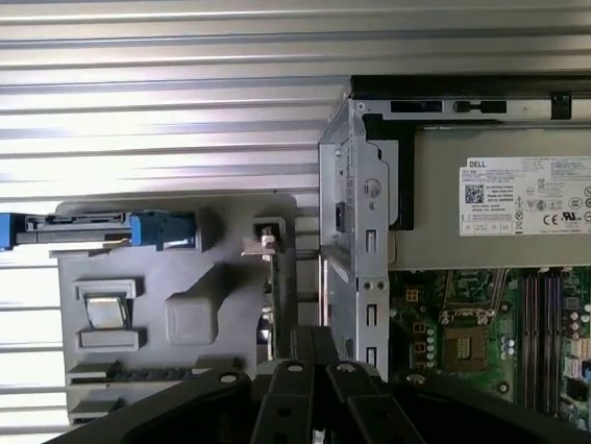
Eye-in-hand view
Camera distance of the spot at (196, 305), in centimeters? 23.4
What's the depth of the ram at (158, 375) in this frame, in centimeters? 35.9
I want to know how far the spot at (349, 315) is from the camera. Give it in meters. 0.231
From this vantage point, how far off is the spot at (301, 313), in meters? 0.383
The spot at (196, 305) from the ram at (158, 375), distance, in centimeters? 16.6
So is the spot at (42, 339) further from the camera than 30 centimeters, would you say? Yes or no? yes
